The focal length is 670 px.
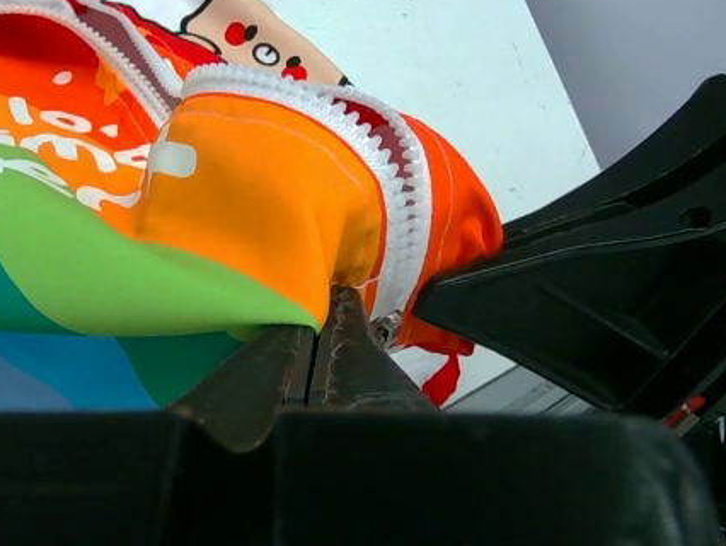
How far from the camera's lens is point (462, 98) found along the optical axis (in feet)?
1.85

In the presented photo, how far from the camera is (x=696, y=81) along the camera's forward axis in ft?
2.09

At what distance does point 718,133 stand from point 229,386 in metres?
0.17

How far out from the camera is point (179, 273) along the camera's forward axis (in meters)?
0.12

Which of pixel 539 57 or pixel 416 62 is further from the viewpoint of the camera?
pixel 539 57

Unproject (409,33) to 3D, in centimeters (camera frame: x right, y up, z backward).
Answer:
(3.9, 20.0, -54.7)

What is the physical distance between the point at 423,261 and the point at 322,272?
0.05 metres

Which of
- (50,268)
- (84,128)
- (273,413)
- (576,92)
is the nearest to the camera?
(273,413)

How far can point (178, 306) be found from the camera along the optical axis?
0.393 ft

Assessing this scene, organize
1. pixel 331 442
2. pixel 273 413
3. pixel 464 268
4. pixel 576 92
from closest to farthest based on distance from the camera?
1. pixel 331 442
2. pixel 273 413
3. pixel 464 268
4. pixel 576 92

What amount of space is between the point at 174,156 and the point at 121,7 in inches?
8.79

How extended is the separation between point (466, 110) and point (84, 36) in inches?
14.14

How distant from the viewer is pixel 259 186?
0.12m

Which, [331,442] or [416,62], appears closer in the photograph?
[331,442]

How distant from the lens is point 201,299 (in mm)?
119

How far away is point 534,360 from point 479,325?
2.5 cm

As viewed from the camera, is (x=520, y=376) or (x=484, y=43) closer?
(x=520, y=376)

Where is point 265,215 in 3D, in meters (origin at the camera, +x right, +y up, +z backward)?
(-0.018, 0.011, -0.124)

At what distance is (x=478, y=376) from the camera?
0.49 m

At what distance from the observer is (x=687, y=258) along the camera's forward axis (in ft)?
0.63

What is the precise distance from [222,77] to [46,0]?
8.60 inches

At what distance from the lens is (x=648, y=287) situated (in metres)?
0.20

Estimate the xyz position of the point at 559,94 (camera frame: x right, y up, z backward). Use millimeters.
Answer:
(197, 179, -662)
